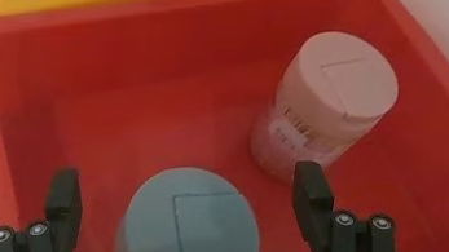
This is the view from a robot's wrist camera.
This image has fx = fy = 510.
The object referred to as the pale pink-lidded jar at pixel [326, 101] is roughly 8.7 centimetres long.
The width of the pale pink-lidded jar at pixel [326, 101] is 4.6 centimetres.
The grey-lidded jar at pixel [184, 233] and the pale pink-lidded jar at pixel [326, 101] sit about 9.1 centimetres from each other.
